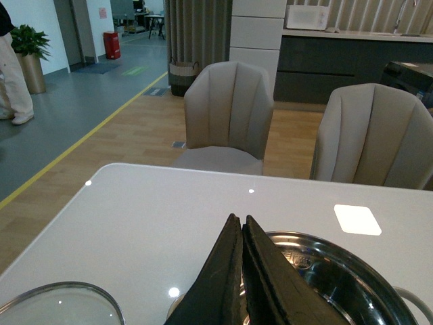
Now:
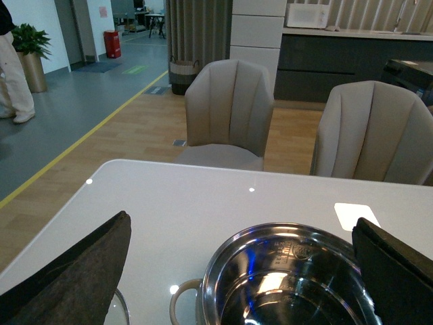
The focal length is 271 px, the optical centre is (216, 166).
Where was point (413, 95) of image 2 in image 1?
[414, 98]
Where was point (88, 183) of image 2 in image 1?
[87, 184]
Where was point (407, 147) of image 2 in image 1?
[408, 150]
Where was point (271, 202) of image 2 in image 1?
[271, 207]
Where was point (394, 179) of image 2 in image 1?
[395, 183]
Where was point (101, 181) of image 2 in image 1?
[99, 185]
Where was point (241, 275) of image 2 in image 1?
[240, 285]
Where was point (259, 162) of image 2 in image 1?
[259, 165]
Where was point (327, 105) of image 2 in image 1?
[327, 107]
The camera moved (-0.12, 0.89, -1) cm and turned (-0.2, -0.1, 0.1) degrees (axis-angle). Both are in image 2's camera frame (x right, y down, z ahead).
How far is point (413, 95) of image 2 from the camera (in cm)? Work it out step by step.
Match in image 1: (414, 98)
Lens distortion: small
Without the rotation = (414, 98) rotated by (0.2, 0.1, -0.1) degrees = (415, 97)
Shift in x = 415 - 413 = 2 px, too small to triangulate
Depth by eye ≈ 106.9 cm
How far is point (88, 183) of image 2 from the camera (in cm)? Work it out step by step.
Match in image 1: (87, 184)
Lens distortion: small
Without the rotation = (87, 184) rotated by (0.2, 0.1, -0.1) degrees = (88, 183)
Shift in x = 88 - 88 = 0 px, too small to triangulate
Depth by eye ≈ 74.1 cm
